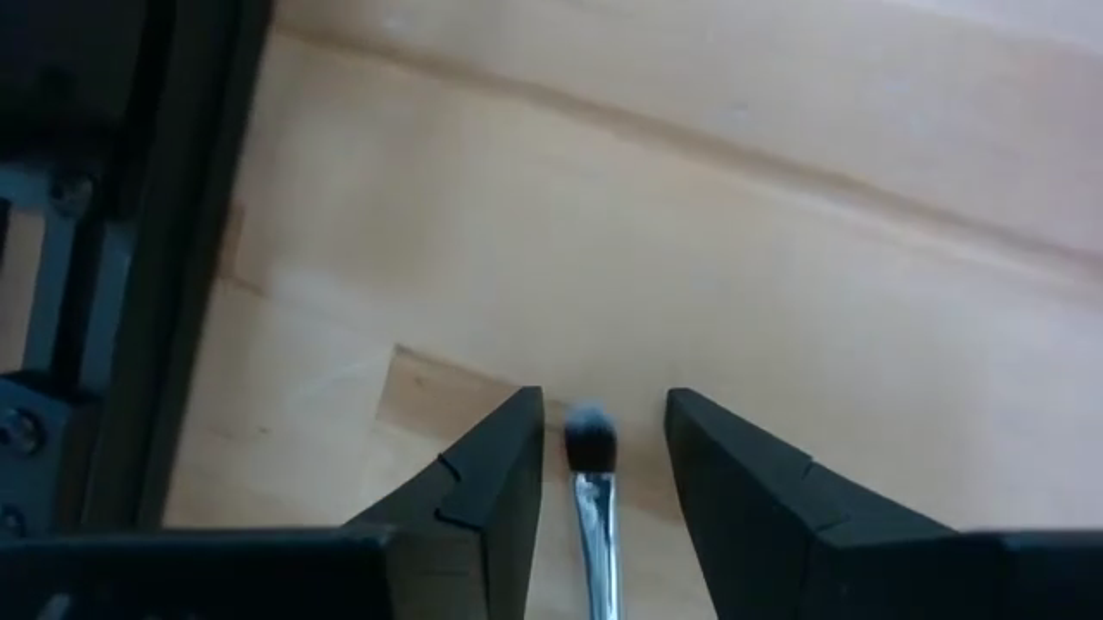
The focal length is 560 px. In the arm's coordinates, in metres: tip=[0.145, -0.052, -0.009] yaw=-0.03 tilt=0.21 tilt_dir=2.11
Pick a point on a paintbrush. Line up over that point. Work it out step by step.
Paintbrush: pixel (592, 474)
Spot straight below the gripper: (608, 411)
Error right in the picture ≈ -0.004 m
Error up in the picture ≈ -0.013 m
Picture right, in the arm's axes = (cos(yaw), sin(yaw)) = (cos(-0.03), sin(-0.03)) = (1.000, -0.030)
Picture up, in the arm's axes = (-sin(yaw), cos(yaw)) = (0.030, 1.000)
Move = error right × picture right + error up × picture up = -0.004 × (1.000, -0.030) + (-0.013) × (0.030, 1.000) = (-0.004, -0.013) m
Target = tip + move = (0.145, -0.052) + (-0.004, -0.013) = (0.141, -0.065) m
Distance to move = √((-0.004)² + (-0.013)²) = 0.014 m
Lined up before the move (within 0.02 m)? 0.014 < 0.02, so yes
